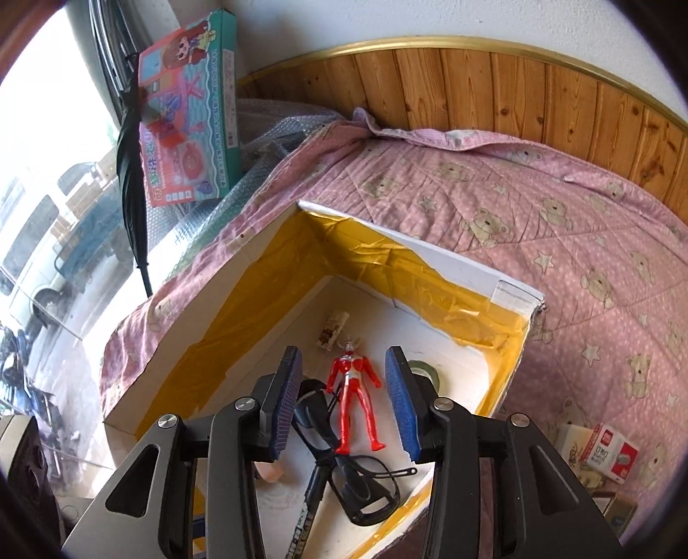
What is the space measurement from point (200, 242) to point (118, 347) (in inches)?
10.40

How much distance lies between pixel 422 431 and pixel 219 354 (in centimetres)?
23.6

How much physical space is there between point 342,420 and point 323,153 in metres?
0.462

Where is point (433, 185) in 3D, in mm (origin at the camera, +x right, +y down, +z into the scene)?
(142, -153, 368)

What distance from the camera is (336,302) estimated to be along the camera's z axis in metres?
0.307

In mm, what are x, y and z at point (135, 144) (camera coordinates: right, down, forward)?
(-482, -330, 415)

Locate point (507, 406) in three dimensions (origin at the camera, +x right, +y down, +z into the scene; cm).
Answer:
(15.5, 11.2, 19.2)

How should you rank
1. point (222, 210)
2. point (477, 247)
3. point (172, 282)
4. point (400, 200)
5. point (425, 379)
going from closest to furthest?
point (425, 379) → point (477, 247) → point (400, 200) → point (172, 282) → point (222, 210)

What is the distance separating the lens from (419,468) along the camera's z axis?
7.16 inches

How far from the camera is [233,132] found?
1.618 feet

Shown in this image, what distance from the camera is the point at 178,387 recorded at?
221 mm

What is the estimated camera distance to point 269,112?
510mm

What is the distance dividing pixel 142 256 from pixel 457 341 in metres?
0.576

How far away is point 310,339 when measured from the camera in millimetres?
291

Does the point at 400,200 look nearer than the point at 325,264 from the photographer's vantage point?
No

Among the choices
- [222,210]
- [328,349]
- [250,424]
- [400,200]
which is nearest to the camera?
[250,424]

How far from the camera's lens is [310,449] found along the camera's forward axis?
0.212 m

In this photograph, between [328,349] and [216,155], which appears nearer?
[328,349]

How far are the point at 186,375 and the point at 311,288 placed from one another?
175 mm

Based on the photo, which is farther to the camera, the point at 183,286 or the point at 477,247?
the point at 183,286

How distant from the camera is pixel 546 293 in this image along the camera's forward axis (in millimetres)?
237

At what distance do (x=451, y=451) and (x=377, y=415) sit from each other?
0.185 metres

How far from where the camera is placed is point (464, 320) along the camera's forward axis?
203 millimetres
